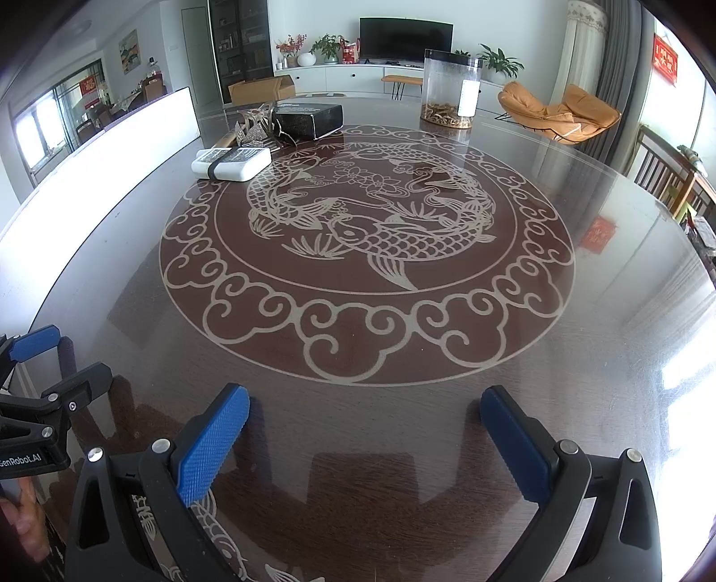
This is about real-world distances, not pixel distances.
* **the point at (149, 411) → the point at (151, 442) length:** 1.7 cm
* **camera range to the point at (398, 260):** 16.3 cm
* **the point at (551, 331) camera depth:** 13.3 cm
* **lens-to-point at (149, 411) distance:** 10.6 cm
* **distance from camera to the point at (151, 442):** 9.7 cm
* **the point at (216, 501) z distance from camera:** 8.5 cm
